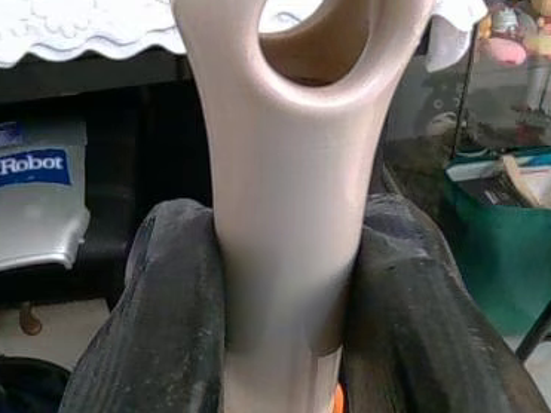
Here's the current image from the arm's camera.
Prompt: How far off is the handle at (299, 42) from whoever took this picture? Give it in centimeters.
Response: Looking through the camera, the handle at (299, 42) is about 7.0 cm away.

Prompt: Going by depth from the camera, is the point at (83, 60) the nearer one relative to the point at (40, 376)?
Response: Yes.

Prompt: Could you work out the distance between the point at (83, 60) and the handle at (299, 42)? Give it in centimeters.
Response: The distance from the point at (83, 60) to the handle at (299, 42) is 55.8 cm.

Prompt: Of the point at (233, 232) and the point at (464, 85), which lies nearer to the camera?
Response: Between the point at (233, 232) and the point at (464, 85), the one closer to the camera is the point at (233, 232).

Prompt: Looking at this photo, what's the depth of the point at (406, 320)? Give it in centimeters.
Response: Looking through the camera, the point at (406, 320) is about 6.9 cm away.

